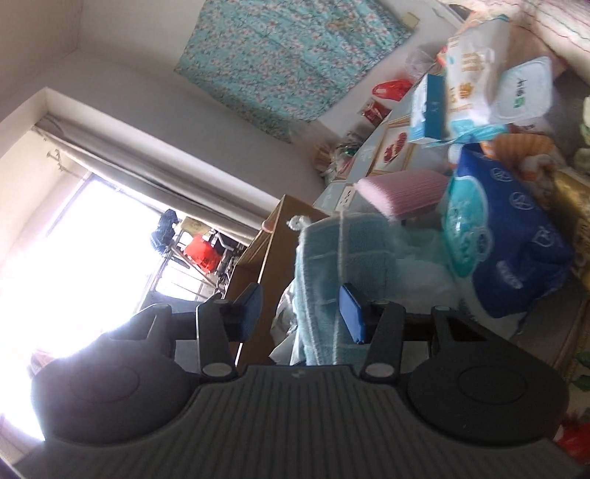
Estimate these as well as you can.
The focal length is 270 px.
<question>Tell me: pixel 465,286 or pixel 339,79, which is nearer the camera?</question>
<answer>pixel 465,286</answer>
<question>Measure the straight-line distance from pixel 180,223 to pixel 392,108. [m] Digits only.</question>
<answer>2.45</answer>
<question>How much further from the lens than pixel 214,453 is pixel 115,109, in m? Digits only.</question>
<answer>1.44</answer>
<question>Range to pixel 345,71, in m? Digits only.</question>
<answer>1.55</answer>
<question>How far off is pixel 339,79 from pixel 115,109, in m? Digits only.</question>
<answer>1.54</answer>
